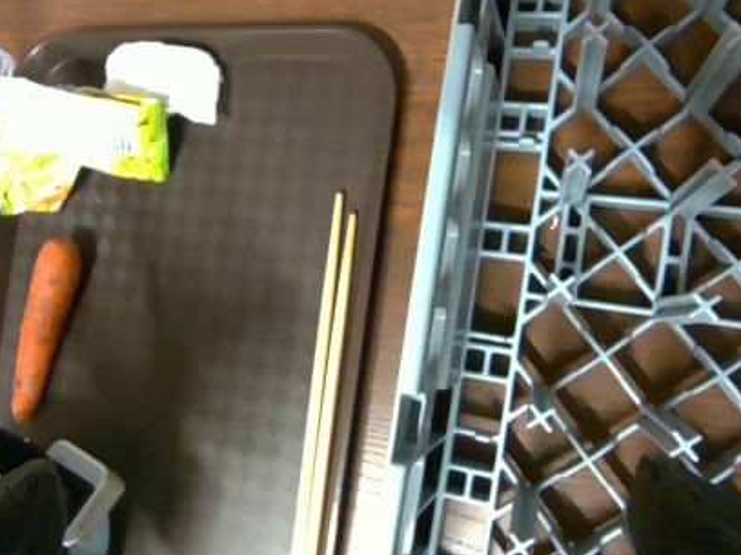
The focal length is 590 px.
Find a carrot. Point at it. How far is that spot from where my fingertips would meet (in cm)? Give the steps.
Where the fingertips would meet: pixel (351, 509), depth: about 9.5 cm
Carrot: pixel (60, 261), depth: about 40.2 cm
Forward = object depth - fingertip depth = 40.2 - 9.5 = 30.7 cm
Right of the fingertips: about -19.9 cm
Down from the fingertips: about -5.6 cm
Total distance = sqrt(forward^2 + right^2 + down^2) = sqrt(30.7^2 + (-19.9)^2 + (-5.6)^2) = 37.0 cm
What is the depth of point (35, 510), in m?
0.079
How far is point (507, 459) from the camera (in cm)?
31.8
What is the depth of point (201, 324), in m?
0.389
